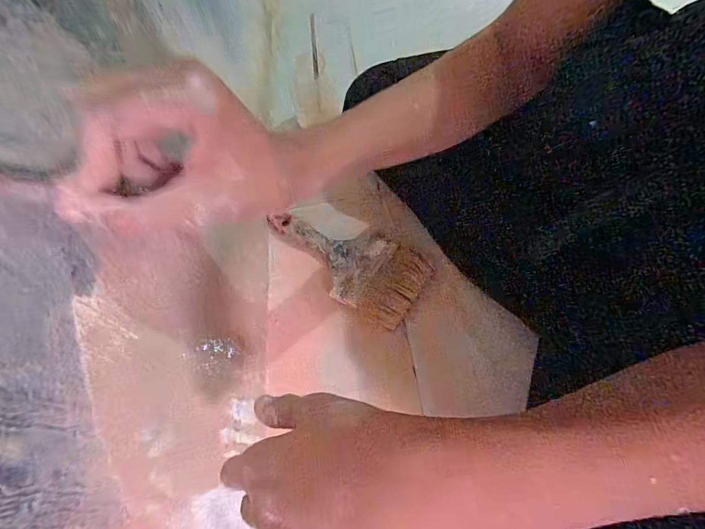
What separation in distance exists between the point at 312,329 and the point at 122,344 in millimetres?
262

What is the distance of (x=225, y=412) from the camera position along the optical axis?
32.1 cm

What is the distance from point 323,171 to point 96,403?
17.4cm

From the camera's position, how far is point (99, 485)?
0.179m

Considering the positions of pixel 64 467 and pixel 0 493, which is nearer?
pixel 0 493

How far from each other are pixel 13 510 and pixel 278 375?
293 millimetres

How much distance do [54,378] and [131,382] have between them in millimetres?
51

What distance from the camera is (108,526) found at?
18.1cm

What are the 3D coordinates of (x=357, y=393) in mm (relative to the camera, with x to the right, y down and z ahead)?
(5, 142, 419)

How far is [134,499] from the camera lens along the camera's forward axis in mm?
199

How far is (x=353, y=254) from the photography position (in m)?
0.462

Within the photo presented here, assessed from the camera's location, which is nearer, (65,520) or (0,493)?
(0,493)

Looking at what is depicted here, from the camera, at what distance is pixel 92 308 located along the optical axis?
189 mm

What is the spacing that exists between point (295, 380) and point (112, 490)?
24.7cm

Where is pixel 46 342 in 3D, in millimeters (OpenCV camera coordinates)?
(-130, 33, 162)

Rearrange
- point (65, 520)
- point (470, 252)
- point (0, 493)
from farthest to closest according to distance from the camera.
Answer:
point (470, 252), point (65, 520), point (0, 493)

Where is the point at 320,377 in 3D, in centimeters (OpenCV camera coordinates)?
(-3.7, 12.7, 42.9)

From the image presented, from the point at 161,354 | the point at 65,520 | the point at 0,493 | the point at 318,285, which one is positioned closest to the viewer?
the point at 0,493

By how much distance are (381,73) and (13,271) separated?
42.3 cm

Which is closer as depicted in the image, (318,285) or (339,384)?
(339,384)

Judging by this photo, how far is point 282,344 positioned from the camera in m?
0.444

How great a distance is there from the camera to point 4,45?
0.159 metres

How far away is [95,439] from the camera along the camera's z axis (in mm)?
180
